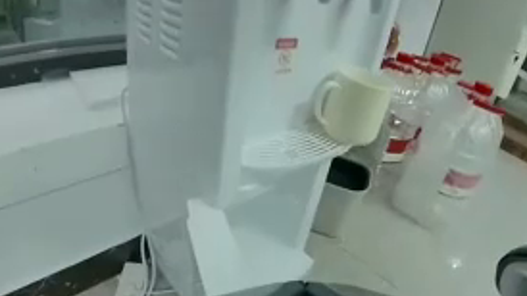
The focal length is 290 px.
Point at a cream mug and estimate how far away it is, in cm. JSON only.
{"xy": [352, 106], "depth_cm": 37.6}
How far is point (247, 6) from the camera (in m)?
0.22
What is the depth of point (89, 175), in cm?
45.6
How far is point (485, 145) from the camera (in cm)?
80.4
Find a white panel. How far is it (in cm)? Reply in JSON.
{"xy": [220, 246], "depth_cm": 29.8}
